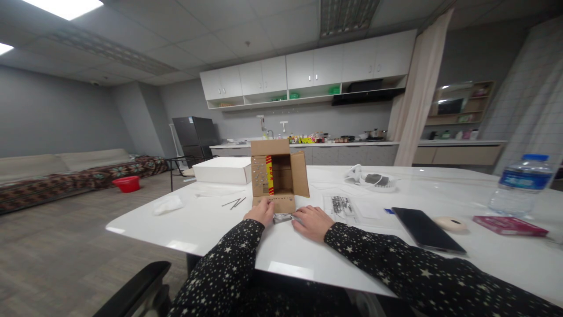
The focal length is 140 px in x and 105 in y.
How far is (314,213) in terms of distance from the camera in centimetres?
38.3

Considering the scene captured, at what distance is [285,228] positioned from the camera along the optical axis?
383 millimetres

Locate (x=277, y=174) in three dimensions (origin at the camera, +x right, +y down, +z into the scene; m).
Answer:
(-0.019, 0.083, 0.640)

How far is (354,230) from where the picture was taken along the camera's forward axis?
1.036 feet

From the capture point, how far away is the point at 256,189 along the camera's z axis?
20.34 inches

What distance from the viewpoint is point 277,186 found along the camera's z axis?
0.656 meters

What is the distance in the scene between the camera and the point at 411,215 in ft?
1.372

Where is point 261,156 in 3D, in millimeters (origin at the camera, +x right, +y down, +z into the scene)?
(-75, -21, 516)

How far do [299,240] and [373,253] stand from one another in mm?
156

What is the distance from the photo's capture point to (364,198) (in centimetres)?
53.8

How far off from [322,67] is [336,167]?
211.8cm

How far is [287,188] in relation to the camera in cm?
67.2

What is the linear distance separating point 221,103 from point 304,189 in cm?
300.5

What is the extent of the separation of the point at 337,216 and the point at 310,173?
0.403 metres

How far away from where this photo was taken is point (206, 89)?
258.8cm

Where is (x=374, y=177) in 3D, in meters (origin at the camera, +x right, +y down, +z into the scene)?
(0.412, 0.098, 0.612)

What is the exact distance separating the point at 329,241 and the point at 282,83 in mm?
2670

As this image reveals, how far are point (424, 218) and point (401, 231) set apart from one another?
0.348 ft
